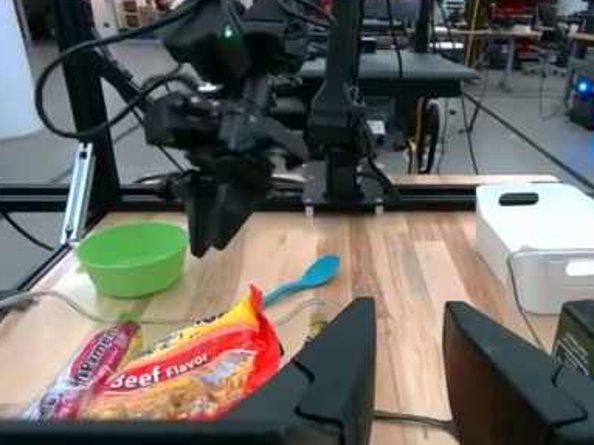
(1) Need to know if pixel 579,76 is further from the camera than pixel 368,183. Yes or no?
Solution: yes
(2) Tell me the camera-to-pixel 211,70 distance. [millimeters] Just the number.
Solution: 484
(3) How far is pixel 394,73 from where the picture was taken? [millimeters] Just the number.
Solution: 1305
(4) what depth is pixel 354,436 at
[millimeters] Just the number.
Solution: 72
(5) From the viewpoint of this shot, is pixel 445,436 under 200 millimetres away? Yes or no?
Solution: no
